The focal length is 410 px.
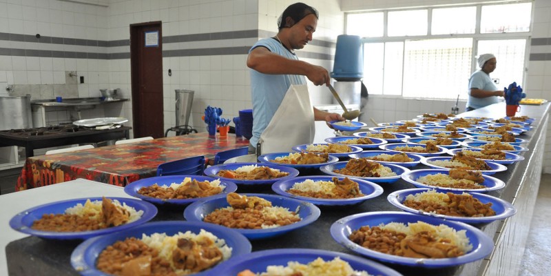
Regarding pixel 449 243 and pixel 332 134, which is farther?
pixel 332 134

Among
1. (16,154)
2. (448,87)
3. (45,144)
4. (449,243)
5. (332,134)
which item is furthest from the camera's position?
(448,87)

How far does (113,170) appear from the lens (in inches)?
107

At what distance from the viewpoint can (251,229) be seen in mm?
1035

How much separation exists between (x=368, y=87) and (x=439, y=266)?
7.61 m

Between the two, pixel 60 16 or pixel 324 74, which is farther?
pixel 60 16

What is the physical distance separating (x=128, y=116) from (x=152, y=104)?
0.63 metres

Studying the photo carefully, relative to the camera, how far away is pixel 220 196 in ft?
4.20

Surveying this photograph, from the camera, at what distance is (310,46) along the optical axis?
7.22 m

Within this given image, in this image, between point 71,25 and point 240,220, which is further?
point 71,25

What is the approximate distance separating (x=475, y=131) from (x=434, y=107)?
177 inches

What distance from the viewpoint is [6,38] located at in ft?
21.8

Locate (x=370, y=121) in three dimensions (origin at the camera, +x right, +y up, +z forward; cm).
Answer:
(186, 32, 809)

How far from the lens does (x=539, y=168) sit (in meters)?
5.27

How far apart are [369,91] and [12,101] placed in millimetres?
6174

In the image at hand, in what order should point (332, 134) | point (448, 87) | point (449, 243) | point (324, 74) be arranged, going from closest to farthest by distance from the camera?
1. point (449, 243)
2. point (324, 74)
3. point (332, 134)
4. point (448, 87)

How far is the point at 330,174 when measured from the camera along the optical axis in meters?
1.67

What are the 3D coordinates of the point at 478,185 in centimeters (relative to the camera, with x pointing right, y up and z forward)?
(76, -18, 154)

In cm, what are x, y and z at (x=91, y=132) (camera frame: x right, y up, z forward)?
(-197, 6, 441)

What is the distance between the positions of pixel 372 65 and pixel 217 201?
739cm

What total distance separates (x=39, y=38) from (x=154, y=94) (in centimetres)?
209

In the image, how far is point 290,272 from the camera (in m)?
0.82

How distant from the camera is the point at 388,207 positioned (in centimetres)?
136
